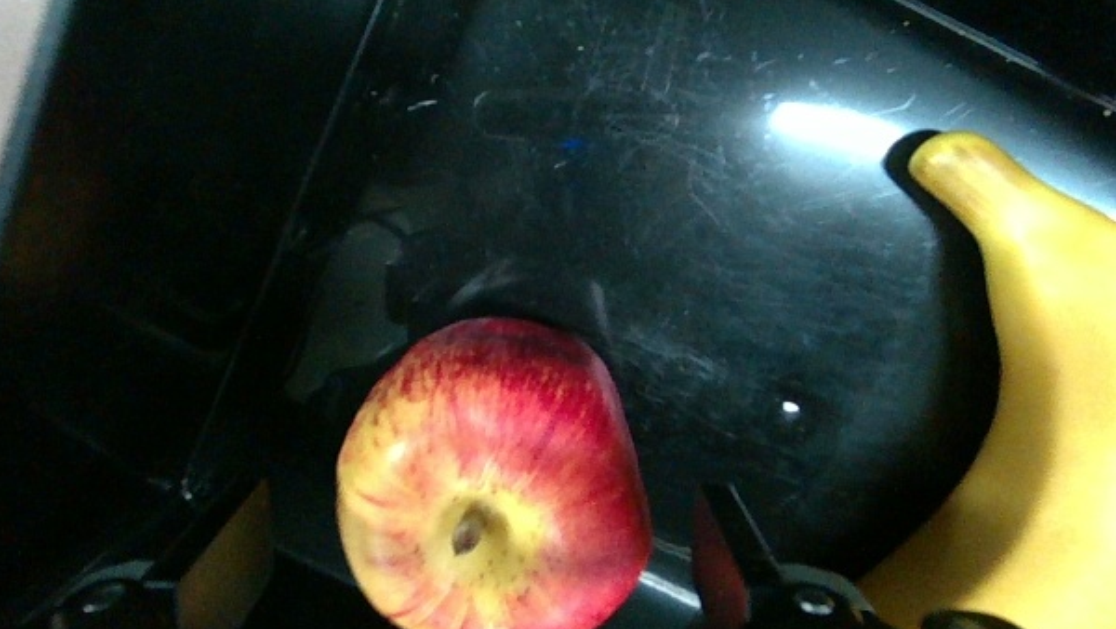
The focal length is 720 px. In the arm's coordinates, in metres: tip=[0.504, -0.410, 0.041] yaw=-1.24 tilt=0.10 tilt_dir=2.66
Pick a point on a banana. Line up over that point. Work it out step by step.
Banana: at (1027, 402)
Going straight down, the gripper lands at: (483, 533)
Error right in the image ≈ 0.131 m
Error up in the image ≈ 0.023 m
Image right, in the arm's axes = (cos(yaw), sin(yaw)) = (cos(-1.24), sin(-1.24)) = (0.325, -0.946)
Image up, in the arm's axes = (-sin(yaw), cos(yaw)) = (0.946, 0.325)
Move = error right × image right + error up × image up = 0.131 × (0.325, -0.946) + 0.023 × (0.946, 0.325) = (0.064, -0.116) m
Target = tip + move = (0.504, -0.410) + (0.064, -0.116) = (0.568, -0.526) m
Distance to move = √(0.064² + (-0.116)²) = 0.132 m
Lined up before moving (within 0.02 m)? 0.132 ≥ 0.02, so no
